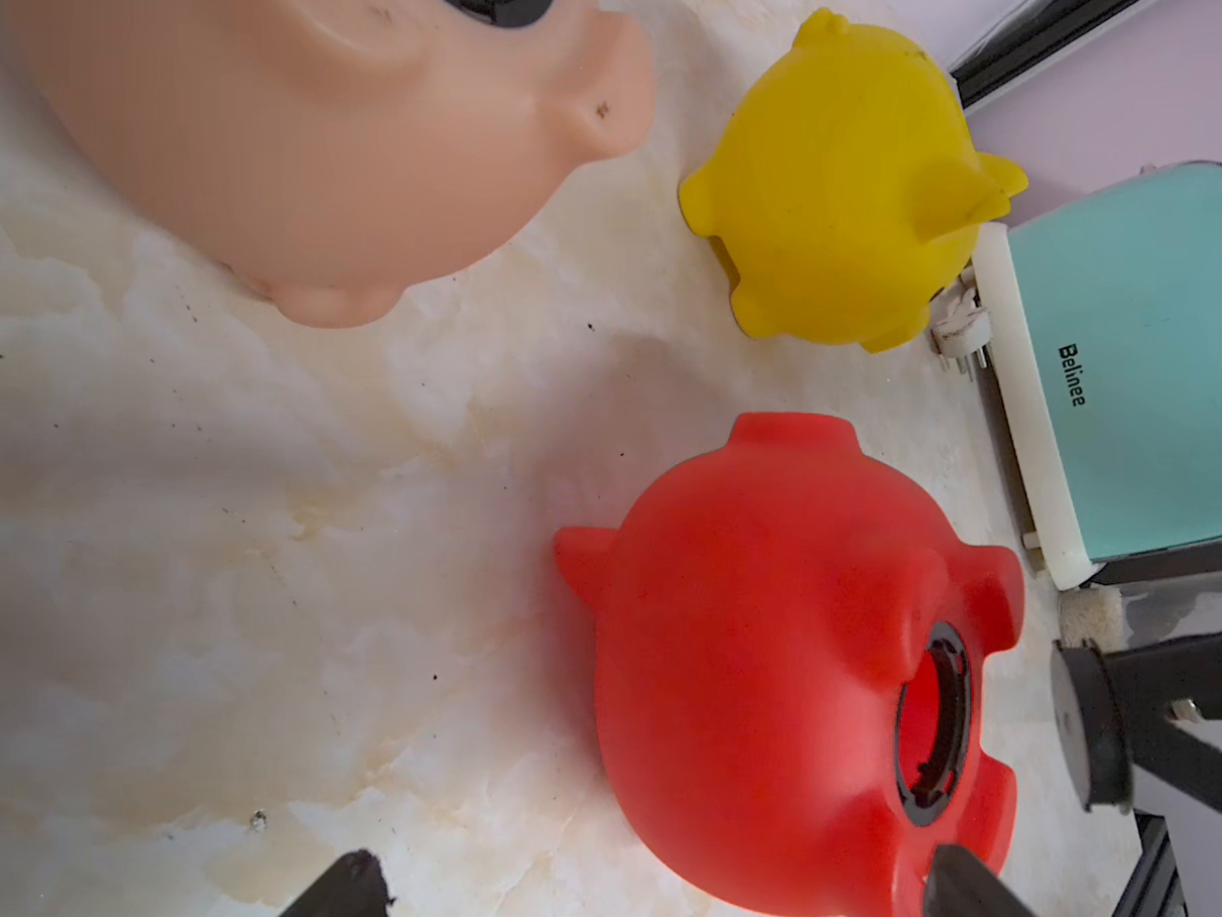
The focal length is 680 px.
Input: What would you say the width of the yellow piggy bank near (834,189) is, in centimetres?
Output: Approximately 10.8 centimetres.
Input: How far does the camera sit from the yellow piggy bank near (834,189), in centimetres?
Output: Depth: 25.2 centimetres.
